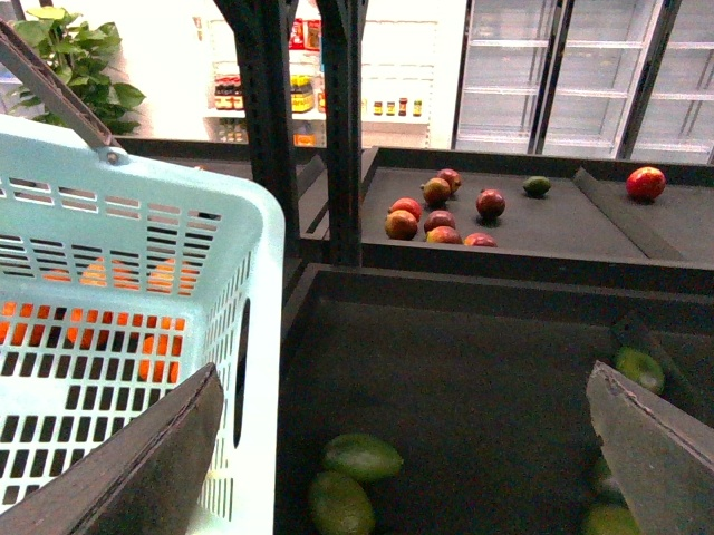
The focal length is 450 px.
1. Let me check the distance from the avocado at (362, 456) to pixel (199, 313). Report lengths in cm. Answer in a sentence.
The vector from the avocado at (362, 456) to pixel (199, 313) has a length of 25.2 cm.
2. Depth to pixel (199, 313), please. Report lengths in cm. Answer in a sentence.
The picture puts pixel (199, 313) at a depth of 43.2 cm.
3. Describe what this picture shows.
A robot gripper's view of a store display with a pale plastic basket on the left, dark bins holding green and red produce, and shelves in the background.
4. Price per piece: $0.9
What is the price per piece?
The price is $0.9 per piece.
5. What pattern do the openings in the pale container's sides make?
Rows of narrow slots
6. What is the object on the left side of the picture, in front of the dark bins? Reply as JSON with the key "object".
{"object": "plastic basket"}
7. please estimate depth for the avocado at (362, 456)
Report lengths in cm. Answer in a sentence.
From the lens, the avocado at (362, 456) is about 51.8 cm away.
